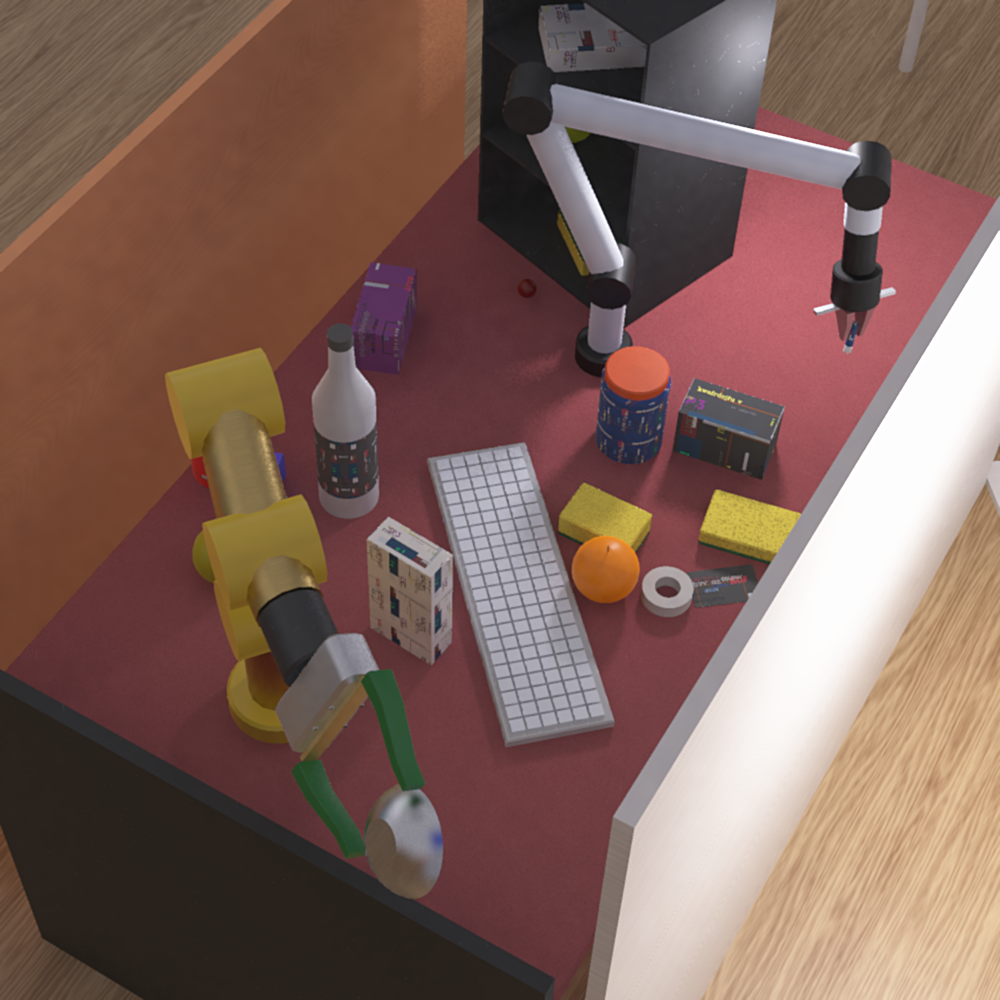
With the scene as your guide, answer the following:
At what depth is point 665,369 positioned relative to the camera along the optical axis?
7.837ft

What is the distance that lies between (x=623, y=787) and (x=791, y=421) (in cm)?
60.8

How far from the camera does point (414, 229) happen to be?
2732mm

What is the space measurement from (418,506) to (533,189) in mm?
606

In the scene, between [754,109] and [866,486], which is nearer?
[866,486]

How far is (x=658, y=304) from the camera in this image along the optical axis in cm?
264.9

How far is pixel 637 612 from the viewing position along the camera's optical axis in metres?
2.329

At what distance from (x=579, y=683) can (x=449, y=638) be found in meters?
0.166

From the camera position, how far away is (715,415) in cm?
242.6

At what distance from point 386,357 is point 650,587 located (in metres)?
0.492

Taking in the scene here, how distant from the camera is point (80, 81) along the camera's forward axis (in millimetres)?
3835

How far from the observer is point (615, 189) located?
2551 mm

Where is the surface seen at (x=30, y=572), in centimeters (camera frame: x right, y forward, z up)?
(-64.9, 263.4, -10.0)

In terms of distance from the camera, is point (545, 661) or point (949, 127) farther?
point (949, 127)

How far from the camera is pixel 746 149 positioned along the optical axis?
2284 mm

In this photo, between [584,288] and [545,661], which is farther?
[584,288]

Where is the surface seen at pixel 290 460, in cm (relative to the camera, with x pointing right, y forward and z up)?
(-27.1, 246.2, 5.1)
